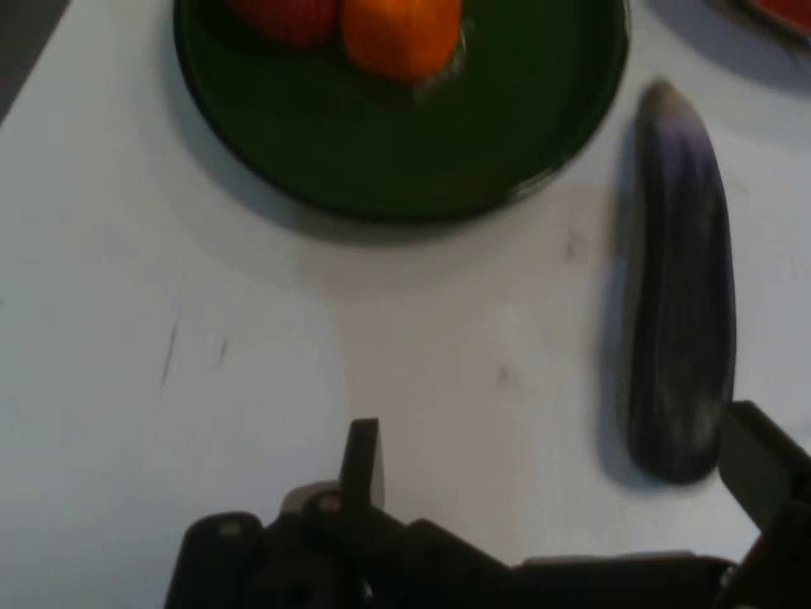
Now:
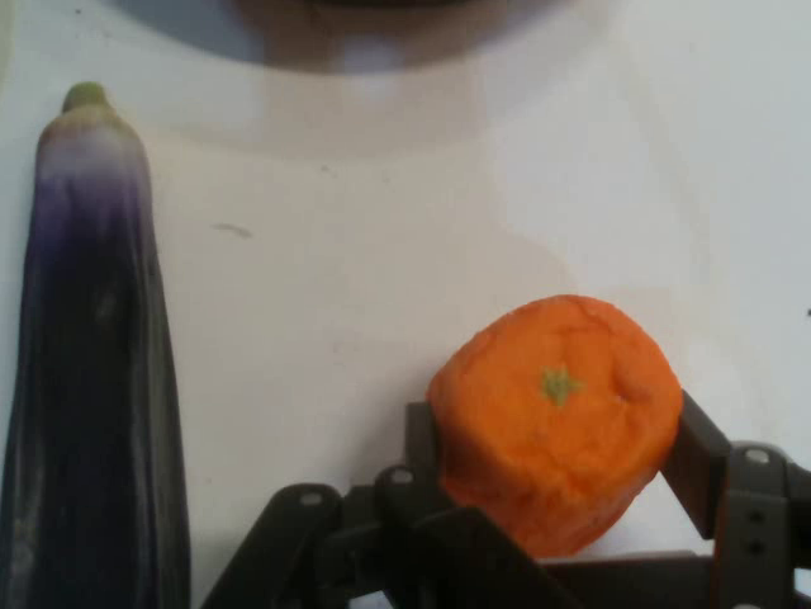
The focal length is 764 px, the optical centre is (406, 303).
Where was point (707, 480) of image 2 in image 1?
out of view
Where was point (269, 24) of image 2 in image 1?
[767, 64]
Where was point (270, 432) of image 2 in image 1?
[753, 308]
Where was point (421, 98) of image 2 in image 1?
out of view
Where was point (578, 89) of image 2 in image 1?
out of view
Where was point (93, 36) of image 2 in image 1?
[662, 54]
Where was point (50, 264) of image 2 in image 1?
[673, 184]
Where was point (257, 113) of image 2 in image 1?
[757, 118]
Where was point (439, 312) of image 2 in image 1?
out of view
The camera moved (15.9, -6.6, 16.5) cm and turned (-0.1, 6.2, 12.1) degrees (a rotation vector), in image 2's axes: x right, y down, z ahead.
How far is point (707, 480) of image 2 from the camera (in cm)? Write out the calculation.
Same point in image 1: out of view, so can't triangulate
Depth by eye ~ 14.4 cm
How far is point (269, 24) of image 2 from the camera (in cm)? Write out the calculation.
Same point in image 1: (767, 64)
Lens distortion: small
Without the rotation = (767, 64) rotated by (0.1, -6.2, -12.1) degrees = (616, 13)
Shift in x = 616 - 269 = 347 px
Pixels from centre = 616 - 406 = 210 px
Depth = (focal length * move right - pixels from centre * move ahead) / shift = (764 * 15.9 - 210 * 16.5) / 347 = (12147.6 - 3465) / 347 = 8682.6 / 347 = 25.0 cm
